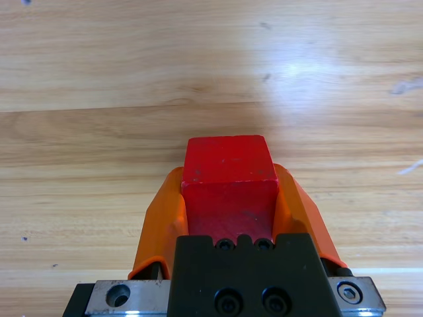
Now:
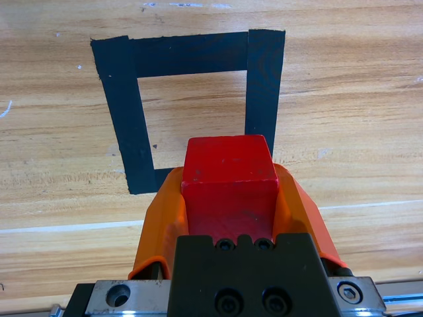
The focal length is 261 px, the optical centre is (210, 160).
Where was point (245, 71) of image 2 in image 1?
out of view
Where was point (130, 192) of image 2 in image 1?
out of view
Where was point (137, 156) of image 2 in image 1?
out of view
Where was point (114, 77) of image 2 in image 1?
out of view
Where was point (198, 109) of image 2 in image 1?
out of view
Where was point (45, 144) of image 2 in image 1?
[419, 198]
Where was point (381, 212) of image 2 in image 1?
out of view
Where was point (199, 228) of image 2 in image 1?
moved
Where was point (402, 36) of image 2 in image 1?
out of view
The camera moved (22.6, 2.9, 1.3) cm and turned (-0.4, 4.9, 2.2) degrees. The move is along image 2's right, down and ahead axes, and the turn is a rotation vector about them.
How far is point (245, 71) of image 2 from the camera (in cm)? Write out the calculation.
Match in image 1: out of view, so can't triangulate
Estimated depth ~ 14.8 cm
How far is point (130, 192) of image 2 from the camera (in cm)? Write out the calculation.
Match in image 1: out of view, so can't triangulate
Estimated depth ~ 18.8 cm
